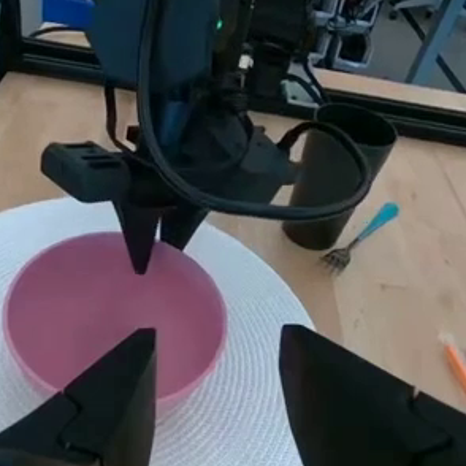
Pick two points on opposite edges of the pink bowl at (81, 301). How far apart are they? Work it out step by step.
True size ≈ 14.8 cm
Opposite edges: (7, 301), (225, 337)
Size in pixels = √((225 − 7)² + (337 − 301)²) = 221 px
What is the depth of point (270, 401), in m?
0.388
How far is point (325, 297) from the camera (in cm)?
48.0
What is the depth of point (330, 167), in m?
0.452
